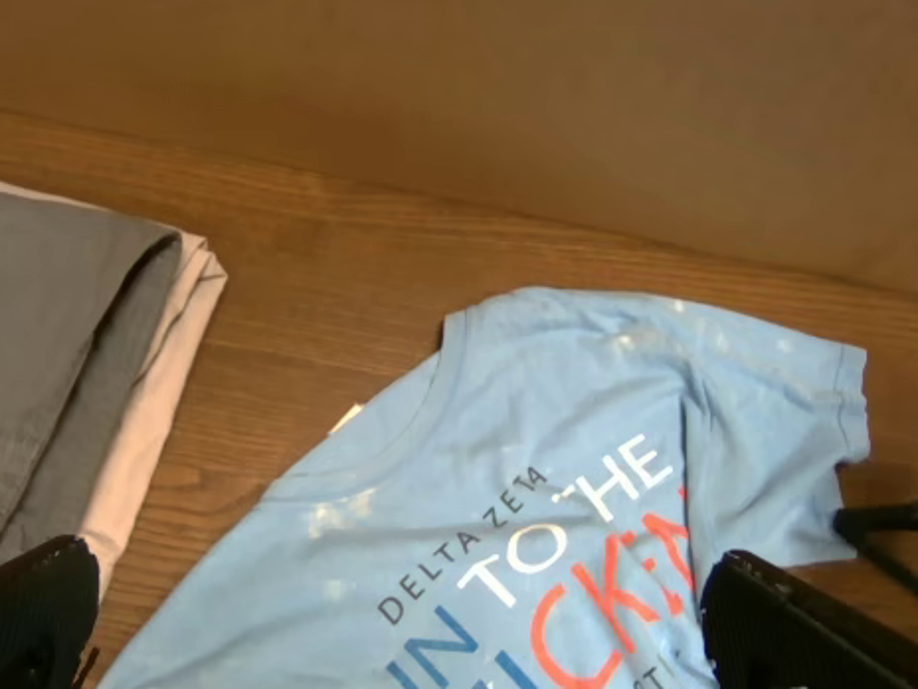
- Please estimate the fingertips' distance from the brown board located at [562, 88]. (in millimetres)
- Approximately 377 mm.
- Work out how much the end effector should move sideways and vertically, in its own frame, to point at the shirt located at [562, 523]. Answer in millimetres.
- To center the shirt located at [562, 523] on the tool axis, the gripper moves 101 mm to the right and 212 mm down.
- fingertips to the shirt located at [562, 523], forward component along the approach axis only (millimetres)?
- Around 251 mm to go.
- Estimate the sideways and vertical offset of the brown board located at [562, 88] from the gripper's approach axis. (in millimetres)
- Shift 98 mm to the right and 41 mm up.
